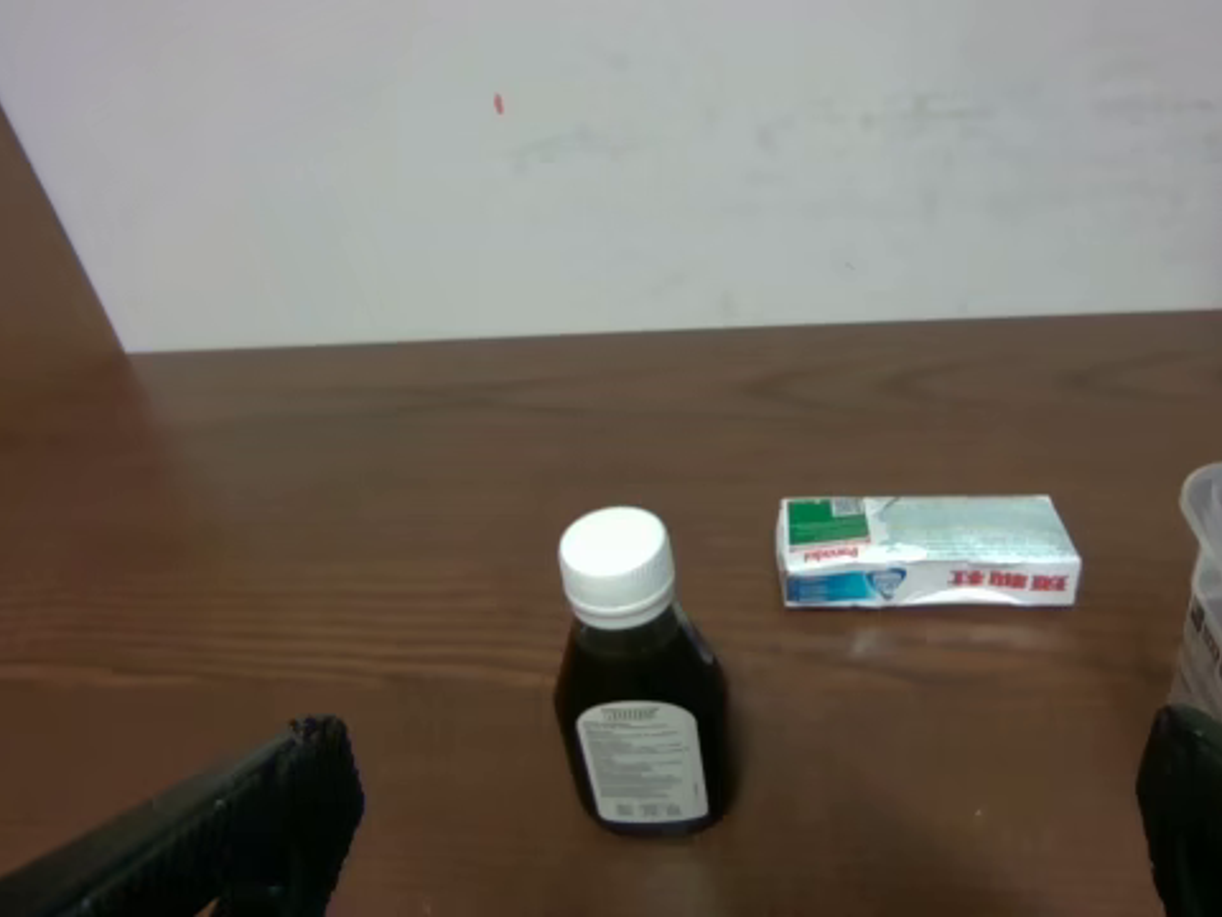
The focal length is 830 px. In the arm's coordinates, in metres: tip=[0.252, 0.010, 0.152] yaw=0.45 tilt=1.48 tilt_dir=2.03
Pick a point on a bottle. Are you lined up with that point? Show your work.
Bottle: pixel (640, 691)
Spot straight below the gripper: below the picture
Offset right in the picture: about -0.029 m
Offset up in the picture: about 0.101 m
Picture right, in the arm's axes = (cos(yaw), sin(yaw)) = (cos(0.45), sin(0.45)) = (0.900, 0.435)
Picture up, in the arm's axes = (-sin(yaw), cos(yaw)) = (-0.435, 0.900)
Move = offset right * picture right + offset up * picture up = -0.029 * (0.900, 0.435) + 0.101 * (-0.435, 0.900) = (-0.070, 0.078) m
New position = tip + move = (0.252, 0.010) + (-0.070, 0.078) = (0.182, 0.088) m
Length of the move = sqrt((-0.070)^2 + 0.078^2) = 0.105 m
Lined up (within 0.02 m)? 0.105 >= 0.02, so no
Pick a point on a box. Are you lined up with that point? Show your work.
Box: pixel (871, 551)
Spot straight below the gripper: below the picture
Offset right in the picture: about 0.050 m
Offset up in the picture: about 0.203 m
Picture right, in the arm's axes = (cos(yaw), sin(yaw)) = (cos(0.45), sin(0.45)) = (0.900, 0.435)
Picture up, in the arm's axes = (-sin(yaw), cos(yaw)) = (-0.435, 0.900)
Move = offset right * picture right + offset up * picture up = 0.050 * (0.900, 0.435) + 0.203 * (-0.435, 0.900) = (-0.043, 0.204) m
New position = tip + move = (0.252, 0.010) + (-0.043, 0.204) = (0.209, 0.214) m
Length of the move = sqrt((-0.043)^2 + 0.204^2) = 0.208 m
Lined up (within 0.02 m)? 0.208 >= 0.02, so no
